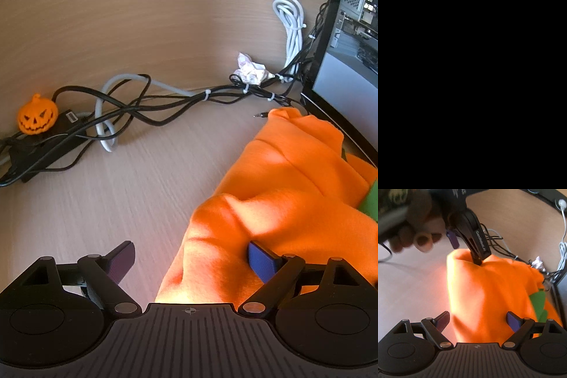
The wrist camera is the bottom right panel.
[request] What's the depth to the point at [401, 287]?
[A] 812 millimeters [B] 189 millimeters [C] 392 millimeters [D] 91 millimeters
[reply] B
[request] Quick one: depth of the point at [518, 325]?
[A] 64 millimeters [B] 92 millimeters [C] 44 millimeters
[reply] B
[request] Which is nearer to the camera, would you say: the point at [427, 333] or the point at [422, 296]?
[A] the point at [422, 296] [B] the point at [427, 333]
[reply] B
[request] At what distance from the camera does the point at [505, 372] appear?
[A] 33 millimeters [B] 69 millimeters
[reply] A
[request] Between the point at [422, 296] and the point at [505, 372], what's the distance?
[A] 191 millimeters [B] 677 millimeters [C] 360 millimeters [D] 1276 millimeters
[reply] A
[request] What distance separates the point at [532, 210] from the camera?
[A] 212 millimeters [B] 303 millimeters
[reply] B
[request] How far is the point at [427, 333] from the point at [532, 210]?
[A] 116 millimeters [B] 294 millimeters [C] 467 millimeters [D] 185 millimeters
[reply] C
